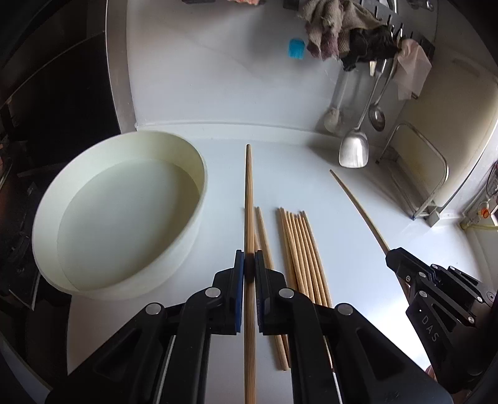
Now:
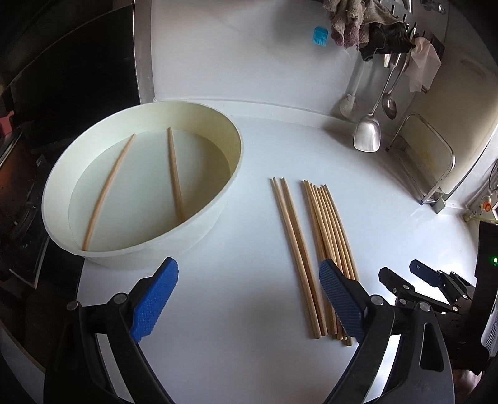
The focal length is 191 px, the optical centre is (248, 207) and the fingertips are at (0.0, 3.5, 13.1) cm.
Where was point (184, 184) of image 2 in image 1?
[158, 217]
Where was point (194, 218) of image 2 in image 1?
[164, 256]
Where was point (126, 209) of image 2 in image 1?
[107, 244]
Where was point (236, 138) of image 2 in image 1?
[202, 170]
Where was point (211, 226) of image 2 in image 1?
[180, 262]
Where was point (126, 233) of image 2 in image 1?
[108, 269]
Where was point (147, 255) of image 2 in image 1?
[128, 290]
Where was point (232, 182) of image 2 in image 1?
[196, 217]
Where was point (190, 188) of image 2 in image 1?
[164, 220]
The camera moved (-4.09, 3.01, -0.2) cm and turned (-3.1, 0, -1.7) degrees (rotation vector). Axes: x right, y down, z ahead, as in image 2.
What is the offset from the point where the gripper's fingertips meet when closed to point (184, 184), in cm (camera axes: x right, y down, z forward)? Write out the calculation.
Match in image 1: (158, 217)
Lens distortion: too large to triangulate
Depth by eye ≈ 23.9 cm
Right of the camera ≈ -8.4 cm
Down from the camera ≈ -3.0 cm
From the fingertips = (right, down, depth) − fingertips = (-8.4, -3.0, 23.9) − (0.0, 3.5, 13.1) = (-8.4, -6.5, 10.8) cm
Between the fingers? no
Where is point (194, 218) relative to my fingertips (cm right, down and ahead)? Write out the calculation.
Match in image 1: (164, 256)
Lens distortion: too large to triangulate
Depth by eye ≈ 14.6 cm
Right of the camera ≈ -4.3 cm
Down from the camera ≈ 0.9 cm
From the fingertips = (right, down, depth) − fingertips = (-4.3, 0.9, 14.6) − (0.0, 3.5, 13.1) = (-4.3, -2.6, 1.5) cm
Between the fingers? no
